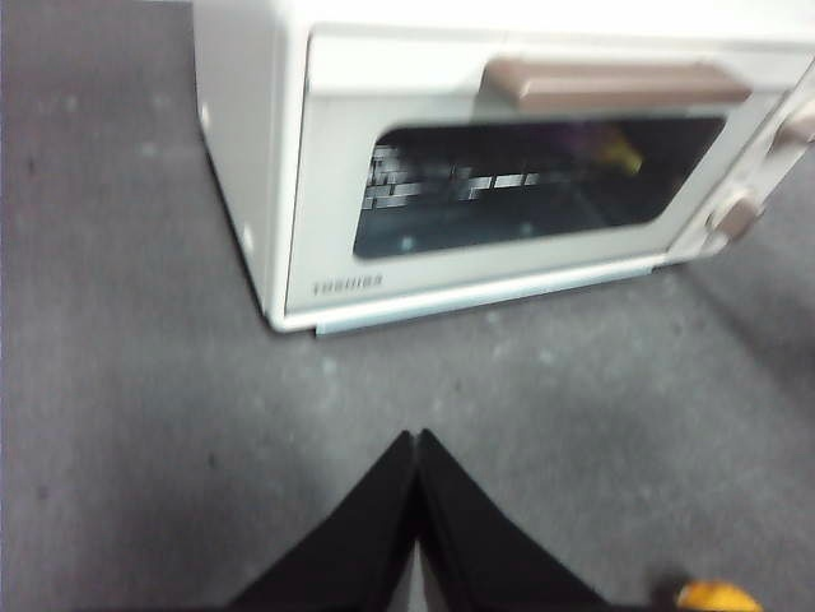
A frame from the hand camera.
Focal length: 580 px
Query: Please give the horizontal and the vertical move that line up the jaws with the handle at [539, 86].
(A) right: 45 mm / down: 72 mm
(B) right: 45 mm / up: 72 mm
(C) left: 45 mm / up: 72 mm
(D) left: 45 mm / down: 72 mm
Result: B
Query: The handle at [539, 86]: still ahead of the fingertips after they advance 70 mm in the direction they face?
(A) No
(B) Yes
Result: B
